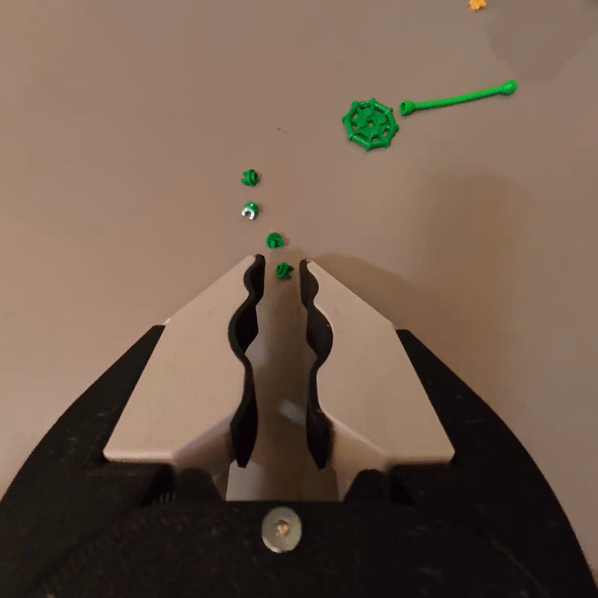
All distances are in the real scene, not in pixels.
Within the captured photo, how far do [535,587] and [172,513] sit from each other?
51 millimetres

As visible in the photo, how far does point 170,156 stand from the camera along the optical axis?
16.9 cm

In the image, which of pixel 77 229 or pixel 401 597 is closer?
pixel 401 597

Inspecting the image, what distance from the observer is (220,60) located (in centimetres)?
18.3

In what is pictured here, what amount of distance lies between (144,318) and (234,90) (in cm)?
12.8

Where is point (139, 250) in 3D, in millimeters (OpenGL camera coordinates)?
(-76, 23, -158)

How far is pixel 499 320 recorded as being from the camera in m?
0.17

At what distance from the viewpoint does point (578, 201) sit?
193mm

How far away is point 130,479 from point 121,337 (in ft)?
0.34

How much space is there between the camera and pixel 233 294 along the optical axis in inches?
4.26

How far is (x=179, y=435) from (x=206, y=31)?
21.2 cm

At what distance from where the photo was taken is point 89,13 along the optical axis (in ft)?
0.58

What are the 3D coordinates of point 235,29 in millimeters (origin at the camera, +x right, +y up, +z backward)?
(-36, 150, -187)

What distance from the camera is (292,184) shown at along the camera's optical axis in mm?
174

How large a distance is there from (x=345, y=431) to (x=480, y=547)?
27mm

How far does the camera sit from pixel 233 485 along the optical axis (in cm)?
14.4

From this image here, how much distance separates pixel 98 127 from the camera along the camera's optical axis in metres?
0.17

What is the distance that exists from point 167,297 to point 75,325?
0.04 m

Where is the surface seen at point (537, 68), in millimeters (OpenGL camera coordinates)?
(141, 137, -207)

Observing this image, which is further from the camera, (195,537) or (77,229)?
(77,229)
